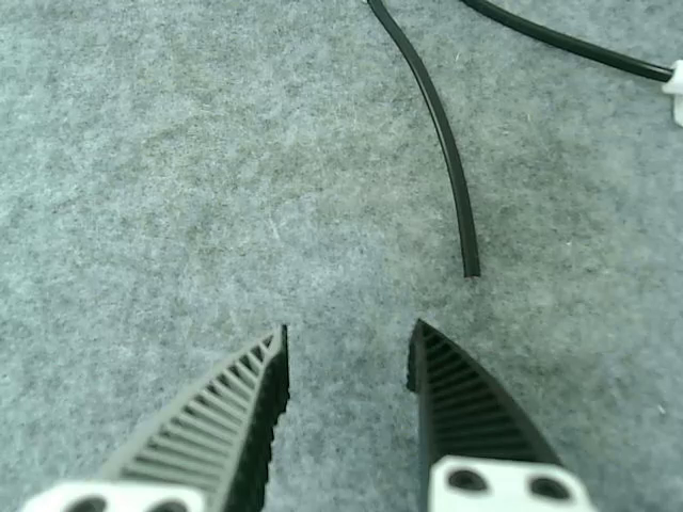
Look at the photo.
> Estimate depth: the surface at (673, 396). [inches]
~5.9 in.
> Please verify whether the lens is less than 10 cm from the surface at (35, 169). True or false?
False.
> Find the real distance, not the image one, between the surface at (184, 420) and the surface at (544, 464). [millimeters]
~64 mm.
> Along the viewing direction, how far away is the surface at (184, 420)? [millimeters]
~90 mm.
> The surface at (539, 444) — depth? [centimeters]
~8.7 cm.
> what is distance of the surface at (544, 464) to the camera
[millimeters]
~82 mm.
